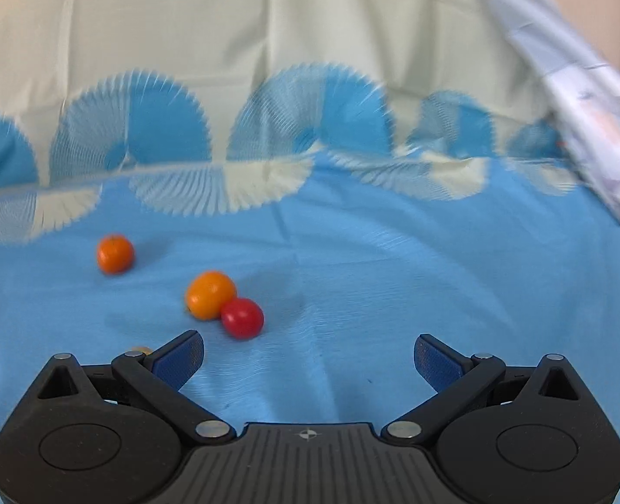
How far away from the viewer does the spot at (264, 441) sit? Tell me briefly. I'd say 5.3 centimetres.
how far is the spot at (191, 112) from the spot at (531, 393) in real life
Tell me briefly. About 48.7 centimetres, straight-line.
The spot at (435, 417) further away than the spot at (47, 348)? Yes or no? no
